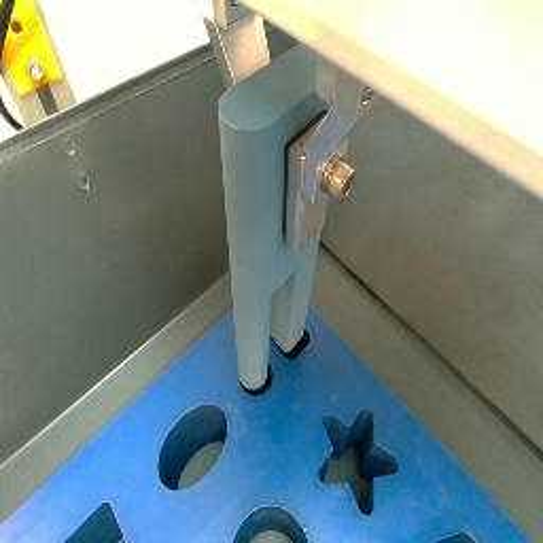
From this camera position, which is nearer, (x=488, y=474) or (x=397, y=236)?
(x=488, y=474)

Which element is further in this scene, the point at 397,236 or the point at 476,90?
the point at 397,236

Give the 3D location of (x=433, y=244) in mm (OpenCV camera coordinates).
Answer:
(144, -17, 281)

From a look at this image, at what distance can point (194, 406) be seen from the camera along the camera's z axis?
21.3cm

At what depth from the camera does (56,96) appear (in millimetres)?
250

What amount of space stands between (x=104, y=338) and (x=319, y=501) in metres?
0.191

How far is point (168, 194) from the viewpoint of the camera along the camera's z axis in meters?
0.272

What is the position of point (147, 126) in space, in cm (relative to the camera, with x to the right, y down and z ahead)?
(-8.8, -8.2, 24.7)

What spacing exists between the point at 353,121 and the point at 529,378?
23.5cm

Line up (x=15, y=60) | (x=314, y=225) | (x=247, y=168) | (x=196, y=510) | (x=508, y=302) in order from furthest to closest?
(x=508, y=302) > (x=15, y=60) > (x=196, y=510) > (x=314, y=225) > (x=247, y=168)

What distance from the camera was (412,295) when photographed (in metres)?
0.290

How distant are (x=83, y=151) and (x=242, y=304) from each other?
148 mm

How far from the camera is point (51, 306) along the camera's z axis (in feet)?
0.782

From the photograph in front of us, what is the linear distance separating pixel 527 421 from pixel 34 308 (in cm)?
36.0

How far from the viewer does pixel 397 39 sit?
6.7 cm

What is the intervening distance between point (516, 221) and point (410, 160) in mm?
89

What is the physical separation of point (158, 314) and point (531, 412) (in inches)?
11.75

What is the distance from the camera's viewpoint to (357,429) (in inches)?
8.66

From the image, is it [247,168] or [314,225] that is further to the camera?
[314,225]

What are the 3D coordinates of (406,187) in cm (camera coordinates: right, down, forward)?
(12.6, -5.6, 29.6)

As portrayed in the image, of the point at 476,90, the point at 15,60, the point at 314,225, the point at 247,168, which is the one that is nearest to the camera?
the point at 476,90

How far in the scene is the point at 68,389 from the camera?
0.857 ft

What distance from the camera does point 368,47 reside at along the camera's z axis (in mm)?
69
